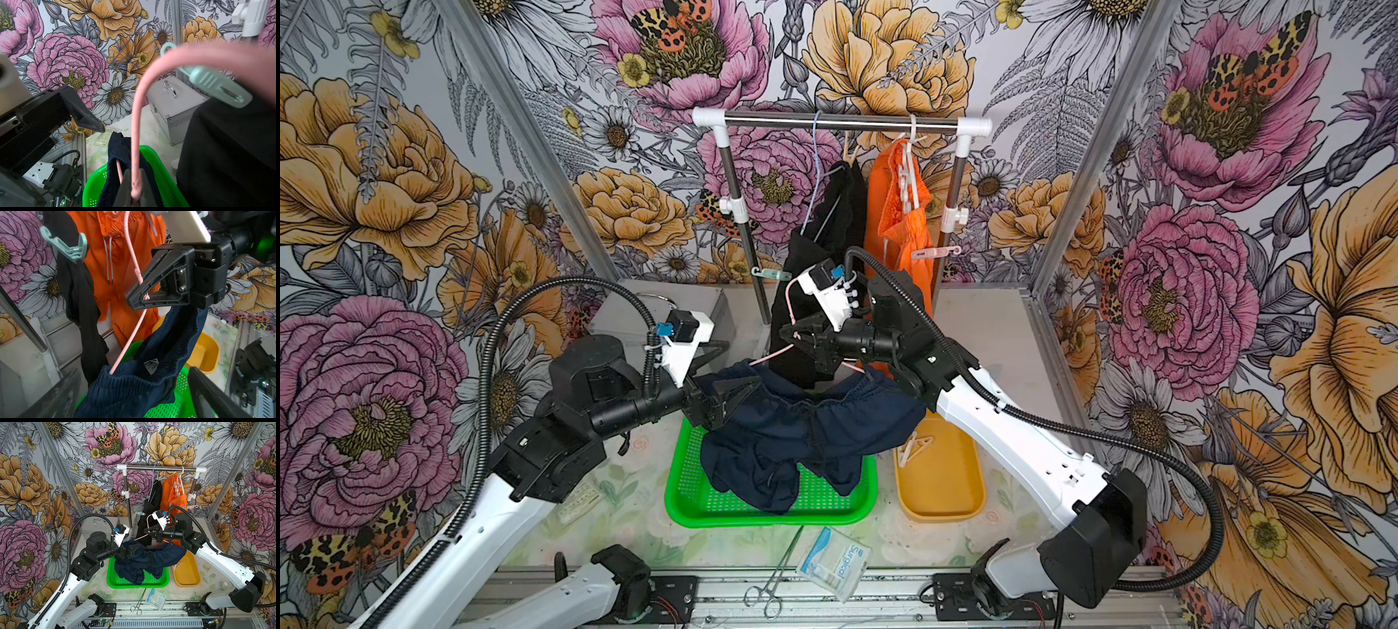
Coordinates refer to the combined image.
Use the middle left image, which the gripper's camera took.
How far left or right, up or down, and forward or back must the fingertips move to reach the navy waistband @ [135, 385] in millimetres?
1 mm left, 46 mm down and 21 mm forward in the hand's frame.
